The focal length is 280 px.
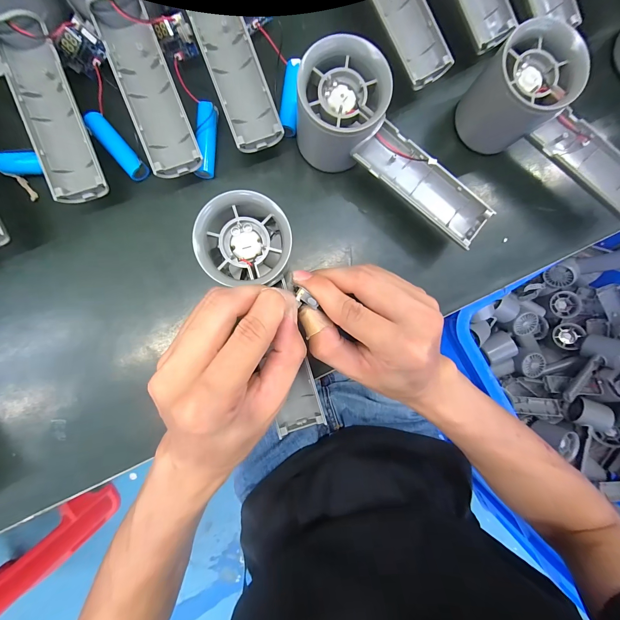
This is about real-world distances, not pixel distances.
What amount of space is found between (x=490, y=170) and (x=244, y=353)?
26.0 cm

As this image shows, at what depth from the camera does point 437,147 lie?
25.0 cm

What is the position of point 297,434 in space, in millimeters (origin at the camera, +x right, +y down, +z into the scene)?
(-17, 170, 385)

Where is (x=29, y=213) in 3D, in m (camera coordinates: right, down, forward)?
(-0.209, -0.072, 0.210)

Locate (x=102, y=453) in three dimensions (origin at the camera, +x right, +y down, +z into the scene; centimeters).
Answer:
(-16.7, 11.6, 22.6)

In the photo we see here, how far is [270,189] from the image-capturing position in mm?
224

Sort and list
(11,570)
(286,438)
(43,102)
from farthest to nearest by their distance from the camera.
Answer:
(11,570), (286,438), (43,102)

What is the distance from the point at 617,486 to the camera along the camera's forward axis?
53.1cm

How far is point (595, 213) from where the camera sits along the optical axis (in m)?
0.237

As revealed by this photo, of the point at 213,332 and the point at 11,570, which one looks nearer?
the point at 213,332

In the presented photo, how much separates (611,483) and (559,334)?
286 mm

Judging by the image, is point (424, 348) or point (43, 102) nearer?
point (424, 348)

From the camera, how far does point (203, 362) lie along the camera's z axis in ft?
0.438

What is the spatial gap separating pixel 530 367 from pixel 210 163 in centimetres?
67.9

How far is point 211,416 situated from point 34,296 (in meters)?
0.193

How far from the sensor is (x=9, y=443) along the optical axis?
8.24 inches

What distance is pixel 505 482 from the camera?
0.840 ft

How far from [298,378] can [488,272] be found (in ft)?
0.593

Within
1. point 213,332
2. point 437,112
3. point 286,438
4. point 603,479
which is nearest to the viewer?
point 213,332

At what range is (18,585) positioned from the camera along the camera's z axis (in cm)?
61.7

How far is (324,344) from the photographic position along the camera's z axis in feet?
0.569

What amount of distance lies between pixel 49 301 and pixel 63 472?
0.131 meters

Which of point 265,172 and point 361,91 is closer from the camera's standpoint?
point 361,91
